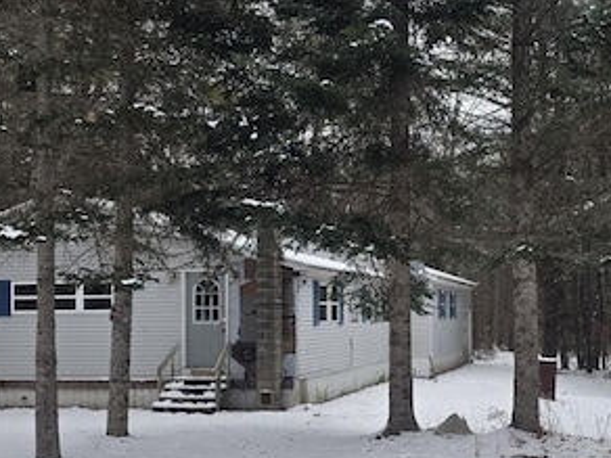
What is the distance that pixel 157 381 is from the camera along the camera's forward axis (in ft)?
61.9

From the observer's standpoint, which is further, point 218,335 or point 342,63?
point 218,335

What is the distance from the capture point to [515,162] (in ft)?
38.0

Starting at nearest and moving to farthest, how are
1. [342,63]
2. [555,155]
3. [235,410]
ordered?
[342,63] < [555,155] < [235,410]

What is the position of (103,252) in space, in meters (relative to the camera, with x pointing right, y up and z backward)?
(-2.78, -0.35, -12.67)

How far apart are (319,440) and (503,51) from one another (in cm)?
615

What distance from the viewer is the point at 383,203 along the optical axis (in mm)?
11357

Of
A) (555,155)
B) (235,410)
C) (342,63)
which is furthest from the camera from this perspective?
(235,410)

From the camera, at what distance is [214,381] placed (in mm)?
17873

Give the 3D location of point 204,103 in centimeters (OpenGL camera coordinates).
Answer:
(-121, 152, -1111)

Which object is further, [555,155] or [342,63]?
[555,155]

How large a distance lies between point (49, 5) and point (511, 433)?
7.82 metres

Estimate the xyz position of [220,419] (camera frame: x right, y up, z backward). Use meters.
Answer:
(-1.58, -3.59, -16.54)

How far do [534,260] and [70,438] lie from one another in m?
7.66

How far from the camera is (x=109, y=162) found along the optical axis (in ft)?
36.8

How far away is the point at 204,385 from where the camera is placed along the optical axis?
18.0m

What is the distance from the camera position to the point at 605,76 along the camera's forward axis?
10.5 meters

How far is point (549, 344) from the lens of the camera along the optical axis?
3676 centimetres

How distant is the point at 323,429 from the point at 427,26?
673 cm

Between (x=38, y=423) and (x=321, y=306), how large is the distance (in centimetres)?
996

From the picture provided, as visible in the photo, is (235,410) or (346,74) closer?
(346,74)

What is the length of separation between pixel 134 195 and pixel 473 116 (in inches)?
184

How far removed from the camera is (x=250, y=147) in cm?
1059
